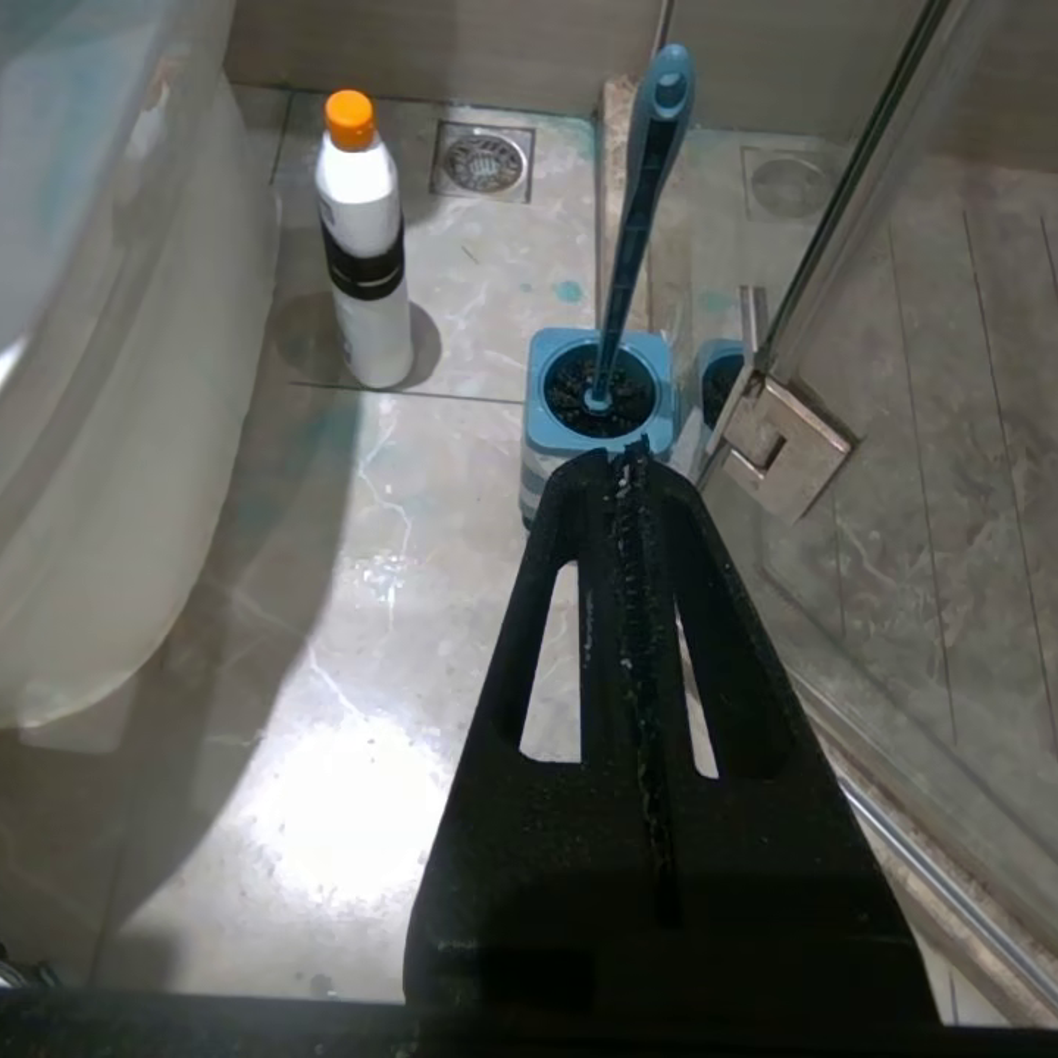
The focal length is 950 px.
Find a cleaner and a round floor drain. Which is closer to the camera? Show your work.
Cleaner: at (360, 207), depth ~ 65.7 cm
Round floor drain: at (484, 163), depth ~ 97.1 cm
Comparison: 65.7 < 97.1
Answer: cleaner
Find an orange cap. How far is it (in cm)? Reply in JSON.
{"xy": [347, 108], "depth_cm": 62.0}
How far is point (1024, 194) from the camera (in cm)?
100.2
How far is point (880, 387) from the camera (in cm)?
87.2
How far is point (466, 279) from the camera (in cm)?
90.6
